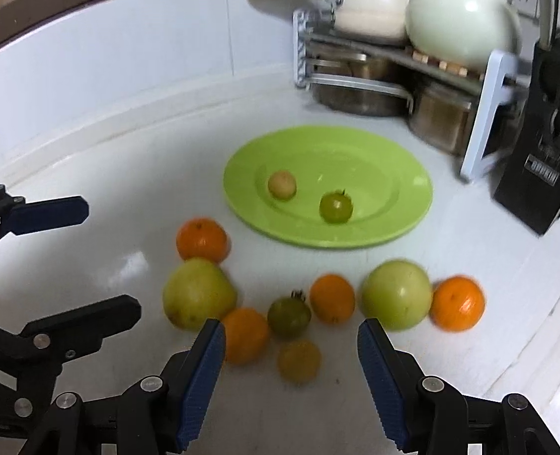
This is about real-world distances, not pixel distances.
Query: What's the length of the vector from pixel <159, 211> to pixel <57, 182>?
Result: 23.9 cm
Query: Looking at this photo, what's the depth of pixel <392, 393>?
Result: 7.3 cm
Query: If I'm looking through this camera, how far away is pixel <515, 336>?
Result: 17.9 cm
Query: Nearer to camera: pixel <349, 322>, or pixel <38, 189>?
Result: Pixel <349, 322>
